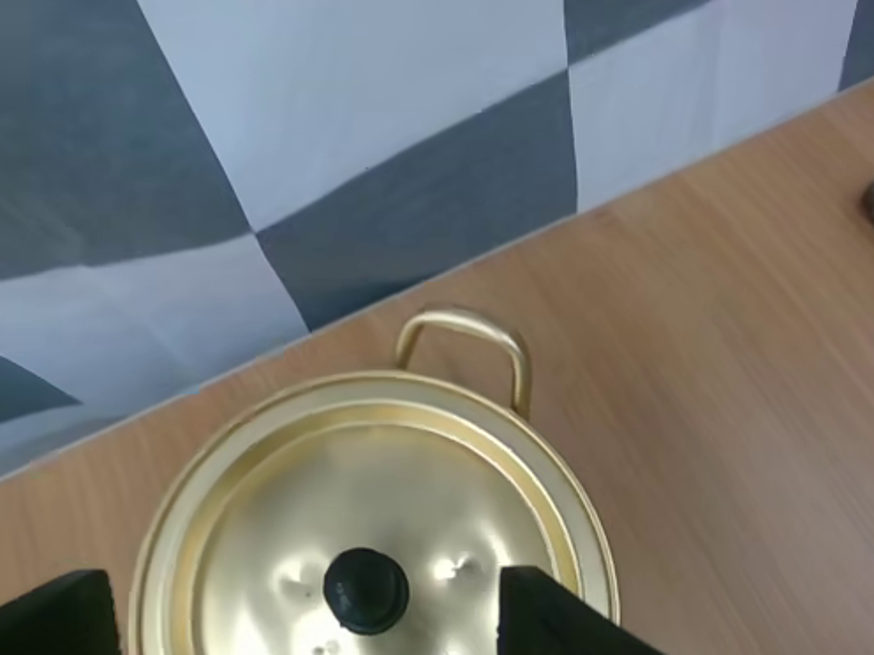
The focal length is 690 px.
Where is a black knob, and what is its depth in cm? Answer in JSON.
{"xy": [365, 588], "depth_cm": 21.5}
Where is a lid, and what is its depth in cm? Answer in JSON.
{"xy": [316, 624], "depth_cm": 23.8}
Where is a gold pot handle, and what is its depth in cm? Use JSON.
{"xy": [464, 321], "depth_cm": 24.6}
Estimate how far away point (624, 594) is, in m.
0.296
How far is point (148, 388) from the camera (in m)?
0.429
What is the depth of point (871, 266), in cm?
33.0
